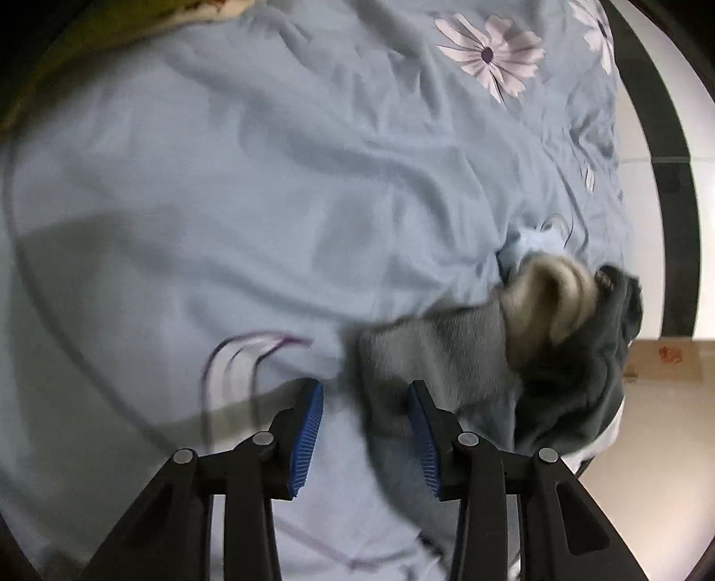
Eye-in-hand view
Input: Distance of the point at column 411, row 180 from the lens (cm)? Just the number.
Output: 12.7
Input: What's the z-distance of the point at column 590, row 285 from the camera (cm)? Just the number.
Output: 16.4
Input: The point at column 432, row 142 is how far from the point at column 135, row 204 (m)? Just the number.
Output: 0.147
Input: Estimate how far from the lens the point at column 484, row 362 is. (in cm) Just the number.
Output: 13.8
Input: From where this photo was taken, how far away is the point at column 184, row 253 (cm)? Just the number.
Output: 7.9
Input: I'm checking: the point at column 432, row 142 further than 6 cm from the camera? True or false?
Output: True.
